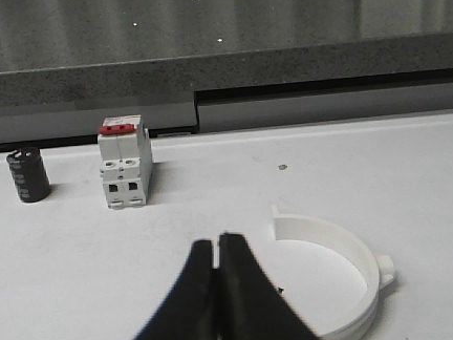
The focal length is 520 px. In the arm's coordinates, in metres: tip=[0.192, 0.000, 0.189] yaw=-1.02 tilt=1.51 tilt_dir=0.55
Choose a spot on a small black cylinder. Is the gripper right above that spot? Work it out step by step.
Small black cylinder: pixel (26, 168)
Going straight down, the gripper lands: below the picture
Offset right in the picture ≈ -0.191 m
Offset up in the picture ≈ 0.330 m
Picture right, in the arm's axes = (cos(yaw), sin(yaw)) = (cos(-1.02), sin(-1.02)) = (0.523, -0.852)
Picture up, in the arm's axes = (-sin(yaw), cos(yaw)) = (0.852, 0.523)
Move = offset right × picture right + offset up × picture up = -0.191 × (0.523, -0.852) + 0.330 × (0.852, 0.523) = (0.181, 0.335) m
Goal = tip + move = (0.192, 0.000) + (0.181, 0.335) = (0.373, 0.335) m
Distance to move = √(0.181² + 0.335²) = 0.381 m
Lined up (within 0.02 m)? 0.381 ≥ 0.02, so no
